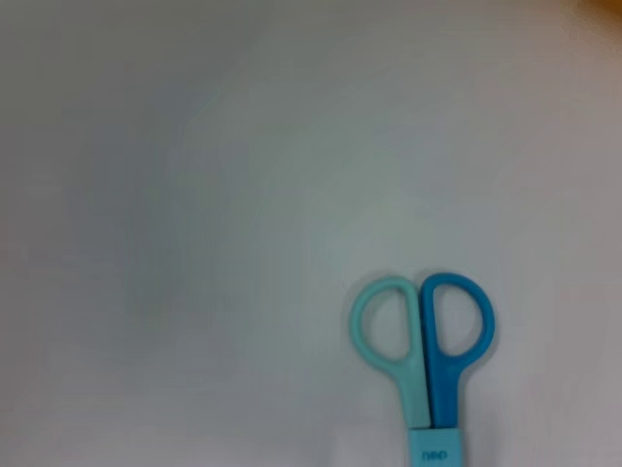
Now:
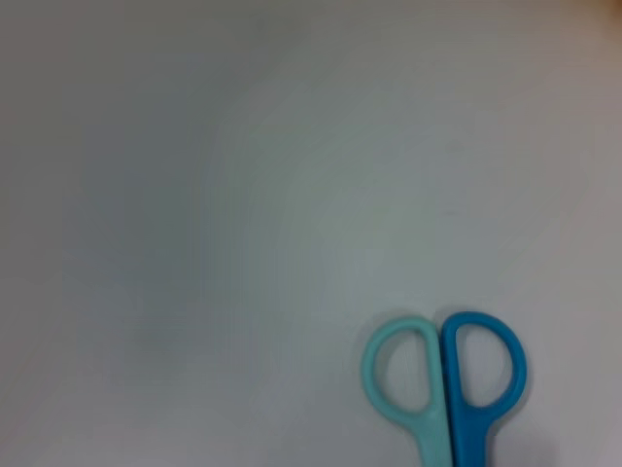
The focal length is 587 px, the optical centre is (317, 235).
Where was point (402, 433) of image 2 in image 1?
[385, 378]
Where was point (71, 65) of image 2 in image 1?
[89, 49]
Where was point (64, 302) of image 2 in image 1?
[83, 262]
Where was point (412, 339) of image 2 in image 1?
[395, 295]
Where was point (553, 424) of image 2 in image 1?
[517, 371]
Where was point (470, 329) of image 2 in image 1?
[446, 288]
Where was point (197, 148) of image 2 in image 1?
[204, 126]
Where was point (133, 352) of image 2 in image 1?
[146, 307]
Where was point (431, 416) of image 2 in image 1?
[411, 363]
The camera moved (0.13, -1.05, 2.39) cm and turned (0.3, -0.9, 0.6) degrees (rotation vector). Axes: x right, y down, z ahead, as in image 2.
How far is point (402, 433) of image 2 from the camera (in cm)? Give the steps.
Match in image 1: (385, 378)
Lens distortion: small
Corrected for the turn = (385, 378) rotated by (-0.3, 0.9, -0.6) degrees = (396, 381)
Parallax in y = 381 - 433 = -52 px
Pixels from centre = 381 - 235 = 146 px
Depth = (focal length × move down - pixels from centre × move ahead) / parallax = (587 × (-1.05) - 146 × 2.39) / (-52) = (-616.35 - 348.94) / (-52) = -965.29 / (-52) = 18.6 cm
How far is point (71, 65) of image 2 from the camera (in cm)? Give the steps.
Match in image 1: (89, 49)
Lens distortion: small
Corrected for the turn = (89, 49) rotated by (-0.3, 0.9, -0.6) degrees = (98, 56)
Parallax in x = 98 - 71 = 27 px
Pixels from centre = 98 - 317 = -219 px
Depth = (focal length × move right - pixels from centre × move ahead) / parallax = (587 × 0.13 - (-219) × 2.39) / 27 = (76.31 - (-523.41)) / 27 = 599.72 / 27 = 22.2 cm
